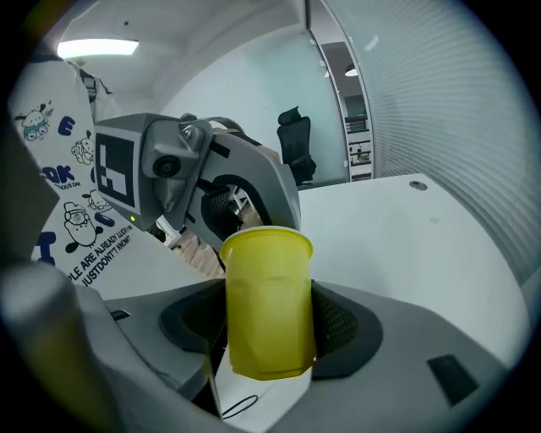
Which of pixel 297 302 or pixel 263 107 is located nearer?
pixel 297 302

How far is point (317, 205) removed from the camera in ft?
1.221

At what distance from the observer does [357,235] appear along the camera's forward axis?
0.779 feet

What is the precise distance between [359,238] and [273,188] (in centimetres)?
24.4

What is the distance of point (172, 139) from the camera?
6.1cm

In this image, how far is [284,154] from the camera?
59.02 inches

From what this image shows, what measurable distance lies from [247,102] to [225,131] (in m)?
2.089

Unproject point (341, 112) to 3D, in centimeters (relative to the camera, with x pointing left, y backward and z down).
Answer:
(-92.0, -126.0, -132.9)

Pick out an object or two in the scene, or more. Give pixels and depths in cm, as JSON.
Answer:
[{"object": "yellow cup", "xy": [266, 300], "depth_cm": 7.1}]

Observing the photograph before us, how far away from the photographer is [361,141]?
1455mm

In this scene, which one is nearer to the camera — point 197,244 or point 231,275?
point 231,275

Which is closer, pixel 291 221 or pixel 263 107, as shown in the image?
pixel 291 221

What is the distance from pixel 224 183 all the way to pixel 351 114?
2.127 m

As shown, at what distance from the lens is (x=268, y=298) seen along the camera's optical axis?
71 millimetres

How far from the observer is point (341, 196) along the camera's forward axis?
363 mm

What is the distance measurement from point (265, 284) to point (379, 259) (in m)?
0.227

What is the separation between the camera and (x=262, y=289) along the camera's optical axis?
74 millimetres

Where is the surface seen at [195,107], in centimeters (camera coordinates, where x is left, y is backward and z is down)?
(128.1, -159.0, -182.8)
